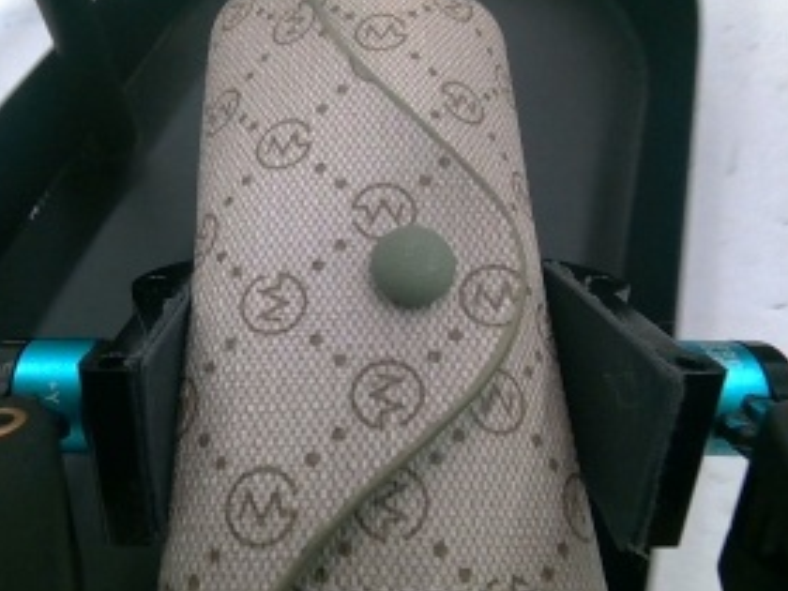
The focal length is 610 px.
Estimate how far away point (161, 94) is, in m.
0.187
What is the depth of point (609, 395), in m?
0.078
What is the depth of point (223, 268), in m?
0.082
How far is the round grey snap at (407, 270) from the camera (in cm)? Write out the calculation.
True size ≈ 1.0 cm
Edge pixels: (384, 294), (439, 238)
Apparent size = √((439 − 384)² + (294 − 238)²) = 78 px
Distance = focal length × true size / apparent size = 610 × 1.0 / 78 = 7.8 cm
